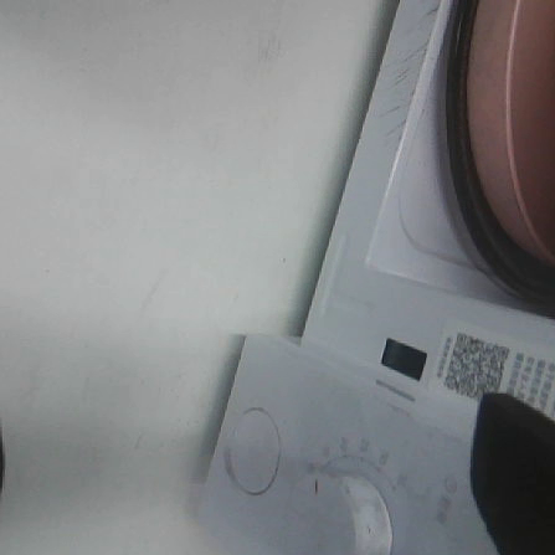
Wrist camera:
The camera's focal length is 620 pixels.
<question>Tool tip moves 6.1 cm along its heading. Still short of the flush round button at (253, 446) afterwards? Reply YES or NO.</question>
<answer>YES</answer>
